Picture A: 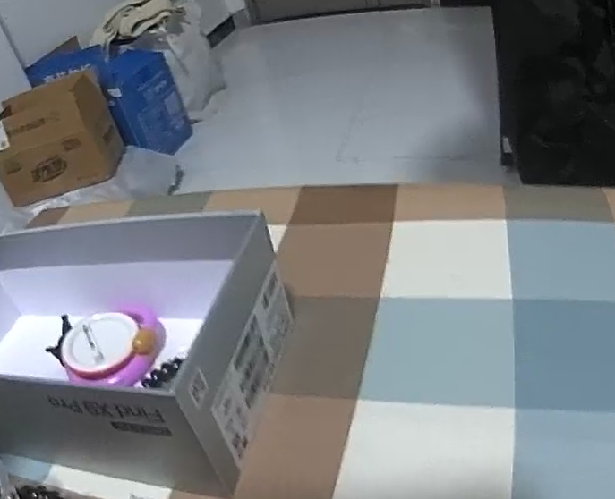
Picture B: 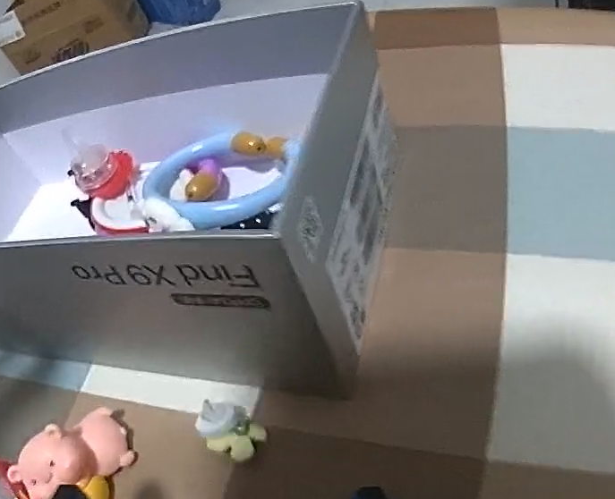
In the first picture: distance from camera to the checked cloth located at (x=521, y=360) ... 21 centimetres
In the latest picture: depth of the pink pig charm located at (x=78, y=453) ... 13 centimetres
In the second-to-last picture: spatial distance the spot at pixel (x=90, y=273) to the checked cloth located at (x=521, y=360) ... 21 centimetres
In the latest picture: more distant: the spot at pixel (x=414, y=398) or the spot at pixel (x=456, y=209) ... the spot at pixel (x=456, y=209)
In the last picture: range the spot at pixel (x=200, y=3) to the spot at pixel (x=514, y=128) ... 130 centimetres
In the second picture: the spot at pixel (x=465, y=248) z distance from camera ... 16 centimetres
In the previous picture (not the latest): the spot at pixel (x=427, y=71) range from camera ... 163 centimetres
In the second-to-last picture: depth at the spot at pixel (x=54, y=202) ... 112 centimetres
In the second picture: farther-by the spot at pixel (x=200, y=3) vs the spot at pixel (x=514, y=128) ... 111 centimetres
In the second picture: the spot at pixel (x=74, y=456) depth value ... 13 centimetres
